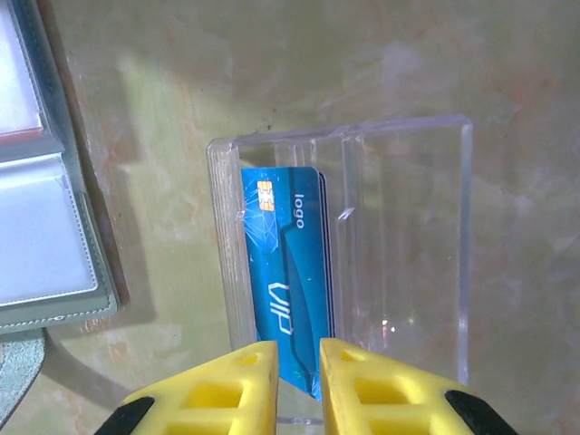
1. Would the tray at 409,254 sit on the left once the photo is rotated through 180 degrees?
Yes
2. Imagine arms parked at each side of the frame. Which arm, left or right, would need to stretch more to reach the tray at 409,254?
Left
